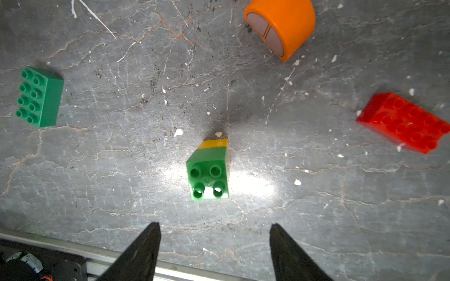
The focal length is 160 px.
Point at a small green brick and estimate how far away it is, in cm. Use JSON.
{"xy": [207, 164], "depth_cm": 12.3}
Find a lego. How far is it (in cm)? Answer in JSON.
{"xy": [41, 86], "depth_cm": 19.1}
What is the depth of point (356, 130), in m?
0.18
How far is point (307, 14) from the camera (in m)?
0.13
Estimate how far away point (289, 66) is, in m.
0.17
